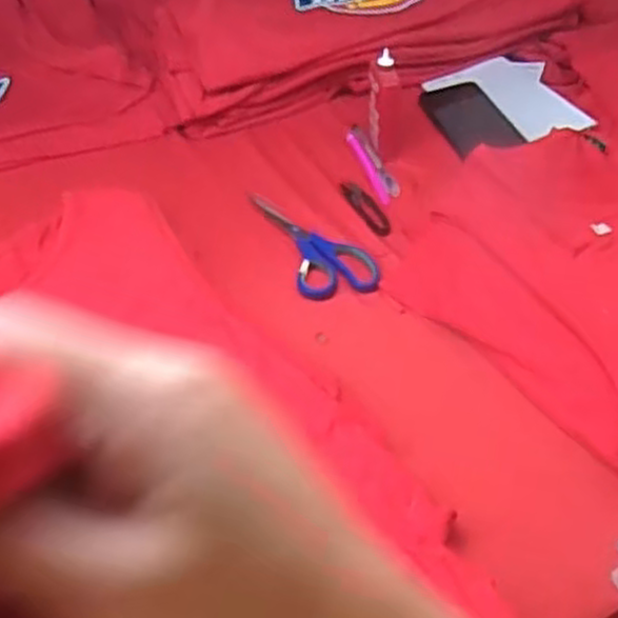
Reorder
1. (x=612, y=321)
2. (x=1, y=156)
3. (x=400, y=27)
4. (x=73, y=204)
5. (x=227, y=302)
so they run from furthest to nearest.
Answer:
(x=400, y=27) > (x=1, y=156) > (x=73, y=204) > (x=227, y=302) > (x=612, y=321)

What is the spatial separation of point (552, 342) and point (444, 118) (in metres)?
0.433

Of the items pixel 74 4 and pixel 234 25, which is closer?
pixel 234 25

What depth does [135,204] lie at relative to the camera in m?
0.810

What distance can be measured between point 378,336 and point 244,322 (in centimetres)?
11.8

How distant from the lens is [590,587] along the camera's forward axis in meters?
0.526

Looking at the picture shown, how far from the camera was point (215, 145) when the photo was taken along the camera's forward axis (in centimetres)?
94.1

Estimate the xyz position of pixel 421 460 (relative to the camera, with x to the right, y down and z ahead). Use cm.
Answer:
(8.5, 11.3, 59.8)

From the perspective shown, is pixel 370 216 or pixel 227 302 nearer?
pixel 227 302

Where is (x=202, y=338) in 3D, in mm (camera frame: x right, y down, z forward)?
(-87, 24, 677)

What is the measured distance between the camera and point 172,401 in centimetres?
15.8

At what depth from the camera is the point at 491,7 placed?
105.3 centimetres

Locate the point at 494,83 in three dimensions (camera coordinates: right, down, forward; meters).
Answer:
(0.237, -0.288, 1.010)

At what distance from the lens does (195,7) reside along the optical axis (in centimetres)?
93.5

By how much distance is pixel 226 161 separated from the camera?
0.907 m

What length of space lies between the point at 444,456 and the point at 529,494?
0.068 meters

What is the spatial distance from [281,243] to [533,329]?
0.262 meters

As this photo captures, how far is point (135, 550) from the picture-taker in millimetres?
147

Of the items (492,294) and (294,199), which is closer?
(492,294)

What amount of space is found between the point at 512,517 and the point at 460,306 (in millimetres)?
215

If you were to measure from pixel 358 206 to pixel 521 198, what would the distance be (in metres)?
0.184

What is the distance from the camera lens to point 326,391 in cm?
63.3

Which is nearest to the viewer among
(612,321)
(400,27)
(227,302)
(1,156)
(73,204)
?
(612,321)
